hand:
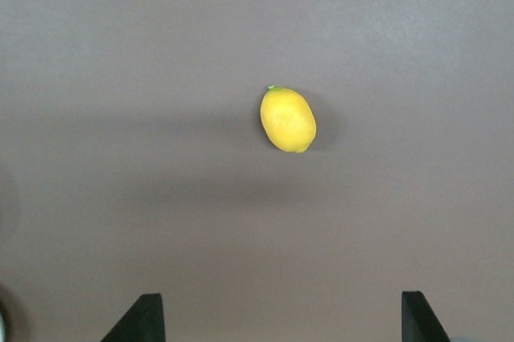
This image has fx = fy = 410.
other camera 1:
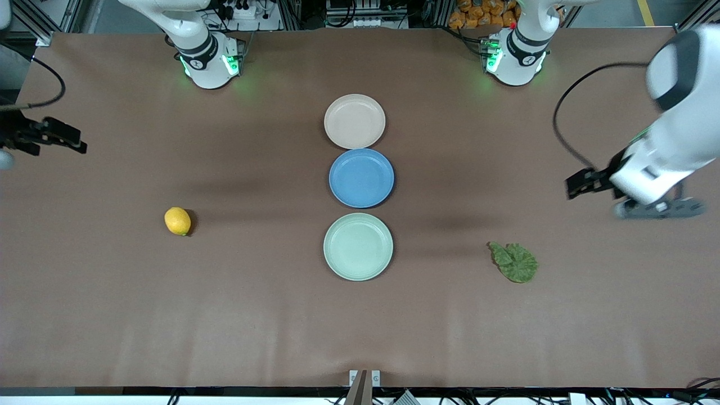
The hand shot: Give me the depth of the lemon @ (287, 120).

about 51.3 cm

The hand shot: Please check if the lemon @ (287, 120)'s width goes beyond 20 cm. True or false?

false

